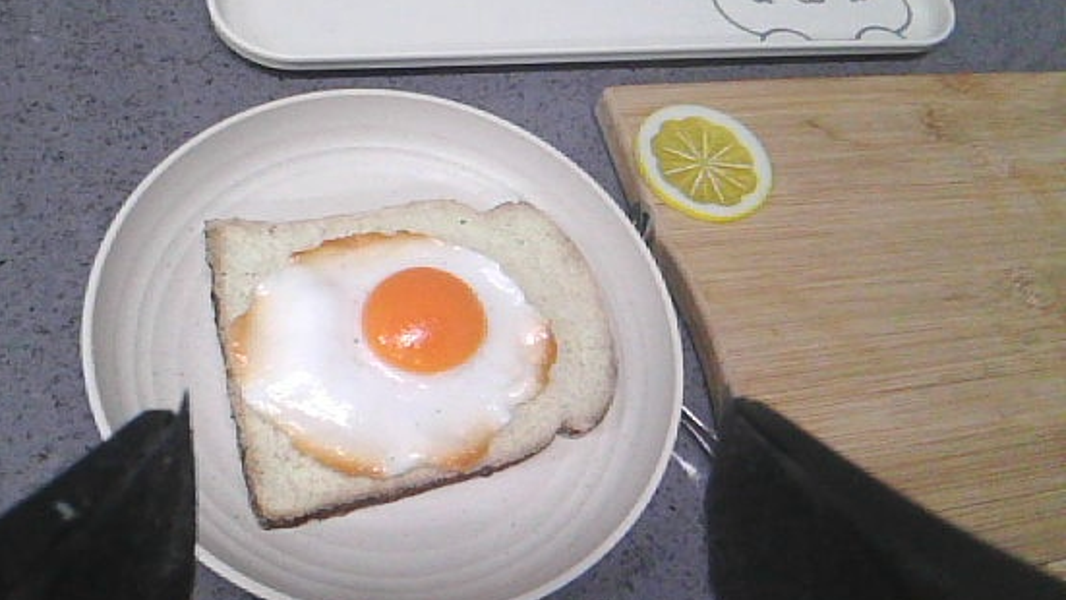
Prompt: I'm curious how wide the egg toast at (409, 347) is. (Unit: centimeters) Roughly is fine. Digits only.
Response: 13

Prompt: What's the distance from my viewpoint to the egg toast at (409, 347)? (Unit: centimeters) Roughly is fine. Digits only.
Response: 31

